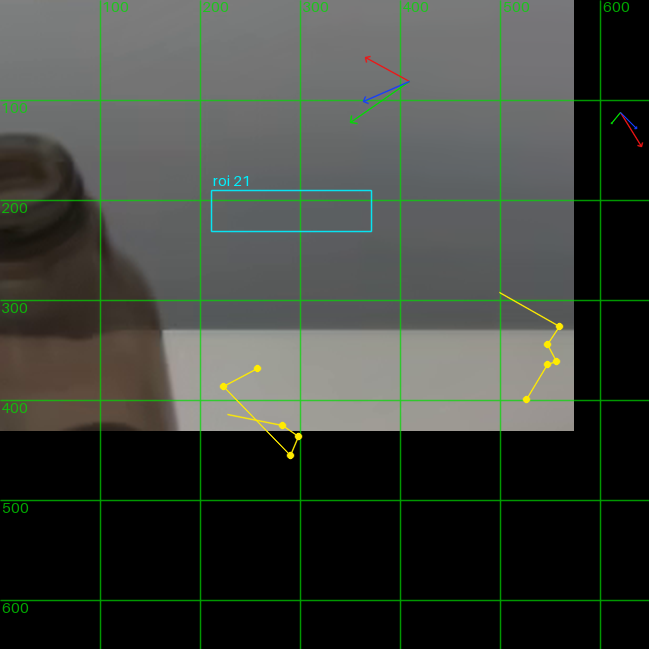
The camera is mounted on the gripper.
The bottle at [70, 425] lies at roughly 39 cm from the camera.
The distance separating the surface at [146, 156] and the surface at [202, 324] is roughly 14 cm.
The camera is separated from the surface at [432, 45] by 67 cm.
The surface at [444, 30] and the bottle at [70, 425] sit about 35 cm from each other.
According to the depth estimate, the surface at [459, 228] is 75 cm from the camera.
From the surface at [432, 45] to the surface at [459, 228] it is 13 cm.
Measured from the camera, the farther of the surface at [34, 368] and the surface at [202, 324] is the surface at [202, 324].
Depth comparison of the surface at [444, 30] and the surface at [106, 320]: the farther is the surface at [444, 30].
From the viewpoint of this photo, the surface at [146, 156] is 73 cm away.
